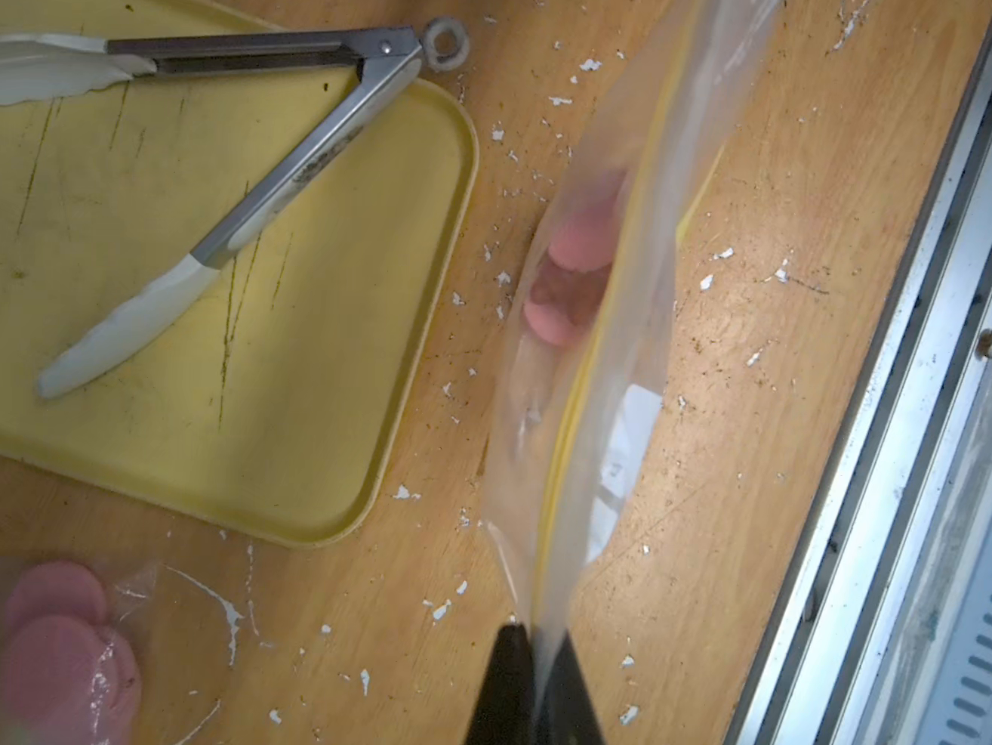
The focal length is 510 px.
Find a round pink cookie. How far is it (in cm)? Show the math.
Location: (56, 588)
Edges: (6, 600), (103, 590)
Apparent size = sqrt((103 - 6)^2 + (600 - 590)^2) = 98 px
Physical size ≈ 4.5 cm
Distance = focal length * physical size / apparent size = 510 * 4.5 / 98 = 23.4 cm
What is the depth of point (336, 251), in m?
0.257
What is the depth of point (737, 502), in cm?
27.2
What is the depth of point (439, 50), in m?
0.262
